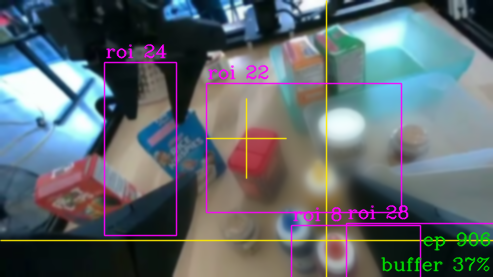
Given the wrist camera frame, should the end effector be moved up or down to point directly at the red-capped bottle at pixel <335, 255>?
Down

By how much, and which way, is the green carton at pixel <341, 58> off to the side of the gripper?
4.2 in right

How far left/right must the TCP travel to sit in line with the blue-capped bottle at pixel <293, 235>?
1.1 in right

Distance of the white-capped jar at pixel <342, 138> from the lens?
9.6 in

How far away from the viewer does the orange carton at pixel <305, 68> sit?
12.6 in

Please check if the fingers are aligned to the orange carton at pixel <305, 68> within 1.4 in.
No

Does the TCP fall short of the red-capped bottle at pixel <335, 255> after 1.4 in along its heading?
Yes

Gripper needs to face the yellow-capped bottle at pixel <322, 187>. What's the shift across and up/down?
2.3 in right, 2.5 in down

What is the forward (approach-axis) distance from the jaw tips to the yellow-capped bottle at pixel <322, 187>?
4.2 in

